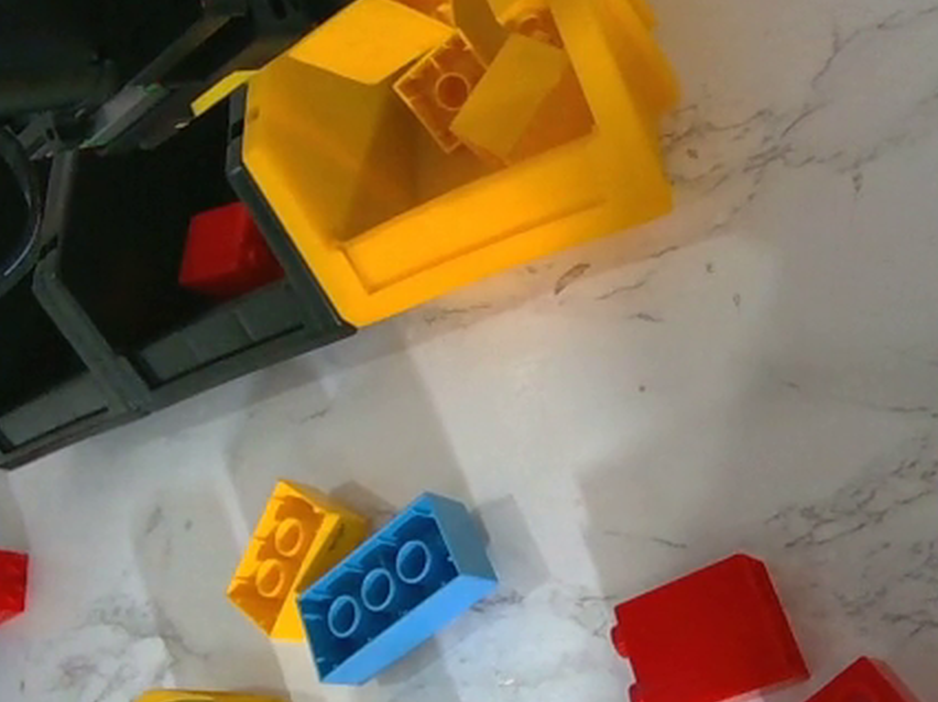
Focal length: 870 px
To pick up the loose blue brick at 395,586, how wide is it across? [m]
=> 0.037
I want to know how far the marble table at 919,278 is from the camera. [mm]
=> 221
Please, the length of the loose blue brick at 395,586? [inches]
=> 2.7
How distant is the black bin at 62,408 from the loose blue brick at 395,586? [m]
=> 0.213
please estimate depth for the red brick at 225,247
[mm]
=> 353
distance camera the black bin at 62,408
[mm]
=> 392
